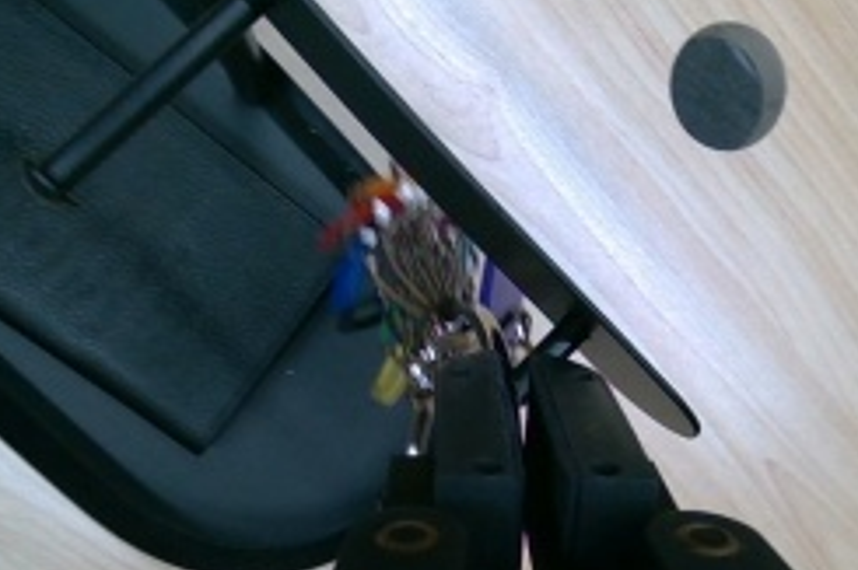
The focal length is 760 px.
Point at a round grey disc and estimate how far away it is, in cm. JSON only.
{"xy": [730, 89], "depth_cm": 30.6}
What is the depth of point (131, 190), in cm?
26.2
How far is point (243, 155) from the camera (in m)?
0.27
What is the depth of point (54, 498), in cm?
28.8
